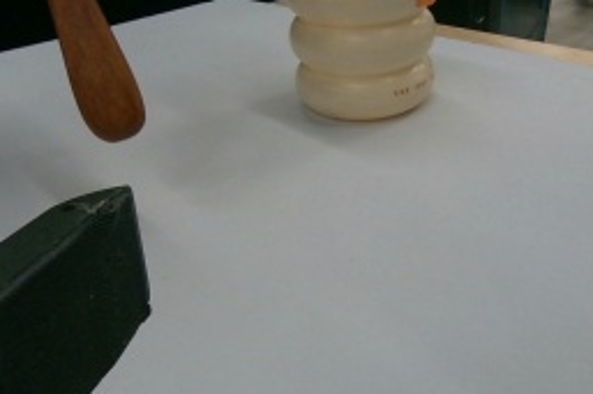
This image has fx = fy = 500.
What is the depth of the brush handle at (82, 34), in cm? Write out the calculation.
True span ≈ 2.2 cm
Opposite edges: (60, 42), (108, 26)
Span in pixels = √((108 - 60)² + (42 - 26)²) = 51 px
Distance from the camera = focal length · true span / span in pixels = 500 · 2.2 / 51 = 21.6 cm
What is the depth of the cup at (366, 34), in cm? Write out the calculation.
True span ≈ 9.7 cm
Opposite edges: (291, 34), (434, 34)
Span in pixels = 434 - 291 = 143 px
Distance from the camera = focal length · true span / span in pixels = 500 · 9.7 / 143 = 33.9 cm
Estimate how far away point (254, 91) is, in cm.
41.7
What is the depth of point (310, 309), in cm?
21.1
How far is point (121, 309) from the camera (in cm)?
8.3
